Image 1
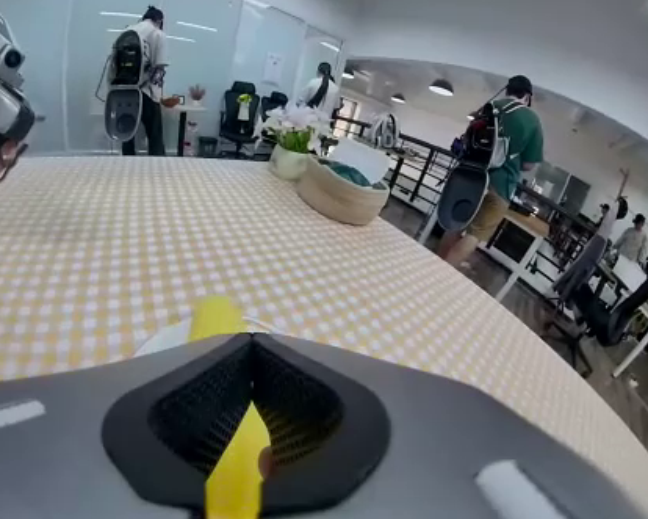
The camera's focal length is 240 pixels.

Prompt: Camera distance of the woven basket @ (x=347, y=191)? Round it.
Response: About 43 centimetres from the camera.

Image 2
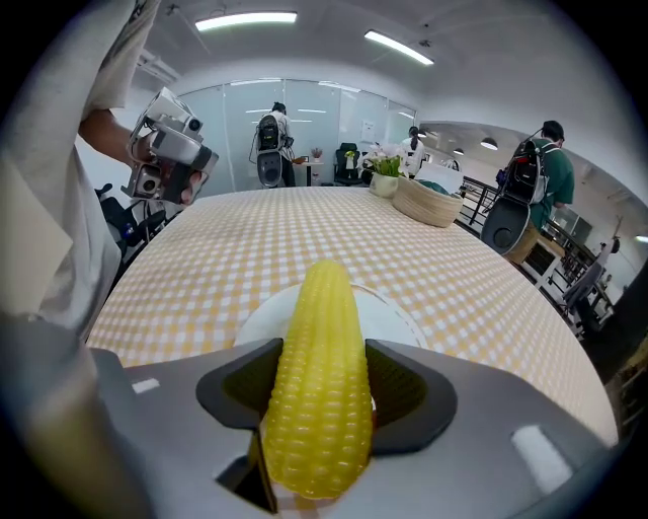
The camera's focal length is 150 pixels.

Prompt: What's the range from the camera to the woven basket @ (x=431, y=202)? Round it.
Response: Approximately 30 centimetres.

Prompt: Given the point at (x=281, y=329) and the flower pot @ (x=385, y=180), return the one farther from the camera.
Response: It would be the flower pot @ (x=385, y=180).

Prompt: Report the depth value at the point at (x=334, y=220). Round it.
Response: Around 31 centimetres.

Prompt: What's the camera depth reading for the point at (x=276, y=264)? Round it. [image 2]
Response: Around 19 centimetres.

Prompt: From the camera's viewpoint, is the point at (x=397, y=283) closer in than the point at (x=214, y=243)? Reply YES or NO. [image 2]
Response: YES.

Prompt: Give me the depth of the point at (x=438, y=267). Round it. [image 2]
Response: Roughly 21 centimetres from the viewpoint.

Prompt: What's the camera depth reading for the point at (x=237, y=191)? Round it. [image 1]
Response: It's roughly 44 centimetres from the lens.

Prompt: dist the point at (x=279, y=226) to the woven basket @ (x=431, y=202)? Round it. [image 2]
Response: The distance is about 34 centimetres.

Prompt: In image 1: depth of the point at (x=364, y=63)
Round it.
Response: The depth is 354 centimetres.

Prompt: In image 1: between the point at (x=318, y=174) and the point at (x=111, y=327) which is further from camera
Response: The point at (x=318, y=174), by depth.

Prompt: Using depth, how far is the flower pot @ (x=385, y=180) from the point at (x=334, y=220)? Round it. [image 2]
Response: They're about 33 centimetres apart.

